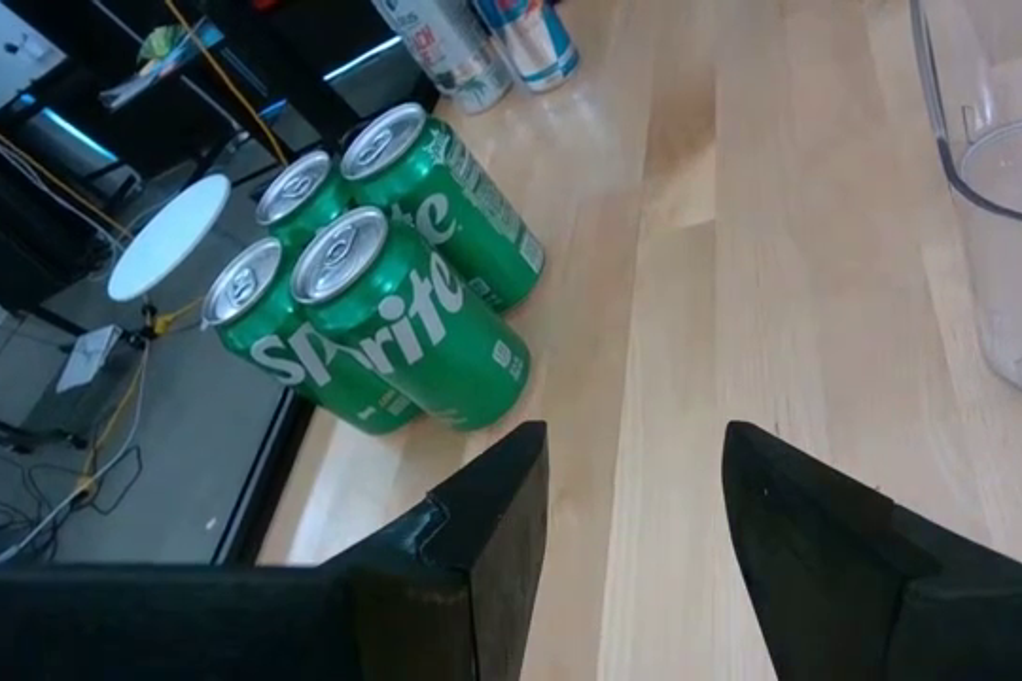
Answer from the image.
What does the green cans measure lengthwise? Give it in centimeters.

12.8cm

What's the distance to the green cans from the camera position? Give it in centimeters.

26.3cm

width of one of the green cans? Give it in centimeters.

5.9cm

